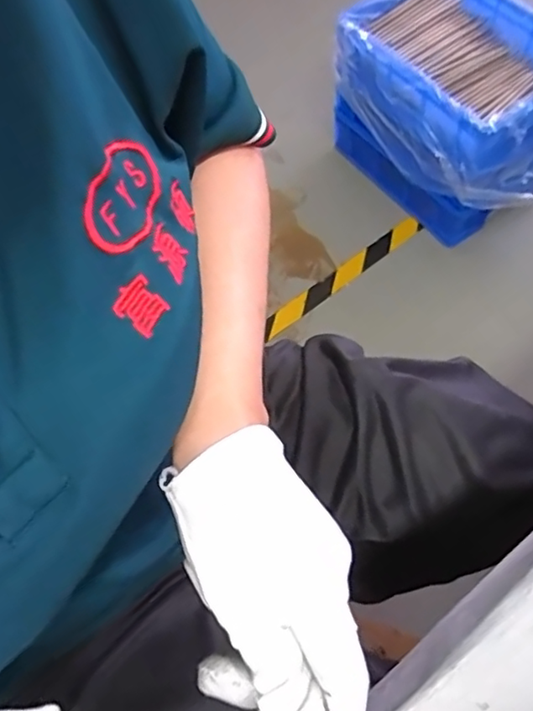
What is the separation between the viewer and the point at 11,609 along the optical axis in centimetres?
19.3

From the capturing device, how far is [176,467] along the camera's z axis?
0.830 ft

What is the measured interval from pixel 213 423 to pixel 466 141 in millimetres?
890

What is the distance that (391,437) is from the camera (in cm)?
45.9

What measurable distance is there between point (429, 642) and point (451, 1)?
1.204 meters

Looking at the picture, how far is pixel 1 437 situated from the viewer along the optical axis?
184 mm

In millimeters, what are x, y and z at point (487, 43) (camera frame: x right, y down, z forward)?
(421, -595, 1098)

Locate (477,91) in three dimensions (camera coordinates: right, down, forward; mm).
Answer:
(408, -510, 1116)

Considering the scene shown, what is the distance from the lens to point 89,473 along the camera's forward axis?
19.8 centimetres

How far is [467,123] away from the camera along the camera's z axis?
95.3 cm

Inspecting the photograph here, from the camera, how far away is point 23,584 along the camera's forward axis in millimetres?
192

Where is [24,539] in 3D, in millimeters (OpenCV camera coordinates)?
(-76, 58, 189)

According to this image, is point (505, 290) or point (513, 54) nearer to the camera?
point (513, 54)

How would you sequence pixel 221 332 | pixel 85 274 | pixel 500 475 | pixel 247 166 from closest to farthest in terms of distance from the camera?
pixel 85 274, pixel 221 332, pixel 247 166, pixel 500 475

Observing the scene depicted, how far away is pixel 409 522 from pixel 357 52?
91.4 cm

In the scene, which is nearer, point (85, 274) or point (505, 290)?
point (85, 274)

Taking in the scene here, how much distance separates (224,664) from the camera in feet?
0.793

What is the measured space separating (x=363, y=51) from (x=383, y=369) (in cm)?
81.4

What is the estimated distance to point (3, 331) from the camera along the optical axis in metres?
0.185

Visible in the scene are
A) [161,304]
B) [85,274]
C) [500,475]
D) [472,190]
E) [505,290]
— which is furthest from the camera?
[505,290]

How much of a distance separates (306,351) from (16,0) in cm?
35.5

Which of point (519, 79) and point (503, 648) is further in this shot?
point (519, 79)

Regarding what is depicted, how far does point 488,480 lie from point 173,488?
29.5 centimetres
